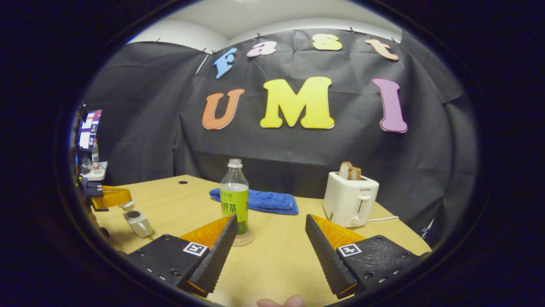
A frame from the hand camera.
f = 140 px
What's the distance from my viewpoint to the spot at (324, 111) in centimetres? It's about 56 cm away.
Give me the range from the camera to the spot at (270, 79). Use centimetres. 69 cm or so.
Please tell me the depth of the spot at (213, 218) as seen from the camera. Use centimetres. Around 36 cm.
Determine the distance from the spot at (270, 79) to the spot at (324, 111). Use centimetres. Estimated: 40 cm.
